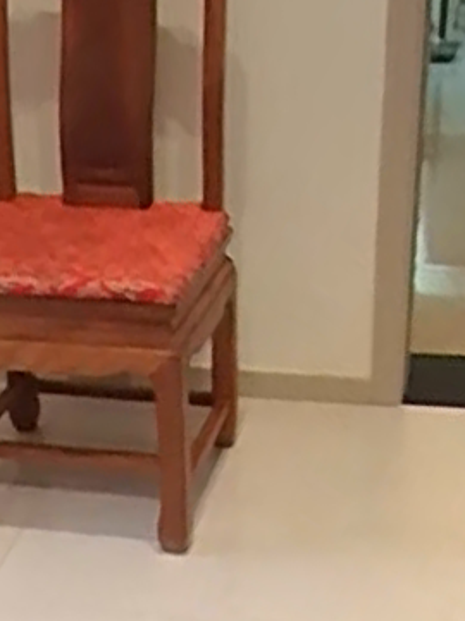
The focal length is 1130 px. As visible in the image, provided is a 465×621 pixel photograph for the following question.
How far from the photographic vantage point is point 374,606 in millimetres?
2047

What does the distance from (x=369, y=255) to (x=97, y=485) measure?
67.6 cm

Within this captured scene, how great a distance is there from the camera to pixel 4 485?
6.413 ft

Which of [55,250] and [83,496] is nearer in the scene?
[55,250]

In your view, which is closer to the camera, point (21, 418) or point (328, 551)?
point (21, 418)

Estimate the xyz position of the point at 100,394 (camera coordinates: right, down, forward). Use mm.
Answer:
(-212, 136, 1810)

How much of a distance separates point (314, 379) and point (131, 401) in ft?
2.218

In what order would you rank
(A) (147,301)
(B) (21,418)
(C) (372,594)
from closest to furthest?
(A) (147,301) → (B) (21,418) → (C) (372,594)

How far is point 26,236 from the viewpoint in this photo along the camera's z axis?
5.800 ft

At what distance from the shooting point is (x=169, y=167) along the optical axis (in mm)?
2164

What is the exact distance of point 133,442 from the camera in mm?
1813

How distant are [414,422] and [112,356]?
721 millimetres

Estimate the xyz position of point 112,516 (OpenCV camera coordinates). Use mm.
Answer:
(-206, 355, 1913)

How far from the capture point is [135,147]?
79.01 inches

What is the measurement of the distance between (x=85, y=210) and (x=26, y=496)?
1.655 ft

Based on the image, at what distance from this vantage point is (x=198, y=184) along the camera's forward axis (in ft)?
6.858

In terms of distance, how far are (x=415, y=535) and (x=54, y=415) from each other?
71.4 centimetres

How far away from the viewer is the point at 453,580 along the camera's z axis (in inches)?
77.71

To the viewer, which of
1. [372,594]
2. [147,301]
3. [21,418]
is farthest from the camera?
[372,594]

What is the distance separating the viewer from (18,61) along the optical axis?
1.966m

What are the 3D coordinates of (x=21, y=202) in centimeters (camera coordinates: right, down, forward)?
(-35.5, -17.9, 193.6)

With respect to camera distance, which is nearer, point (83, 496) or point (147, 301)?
point (147, 301)

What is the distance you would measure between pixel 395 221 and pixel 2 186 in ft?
2.344
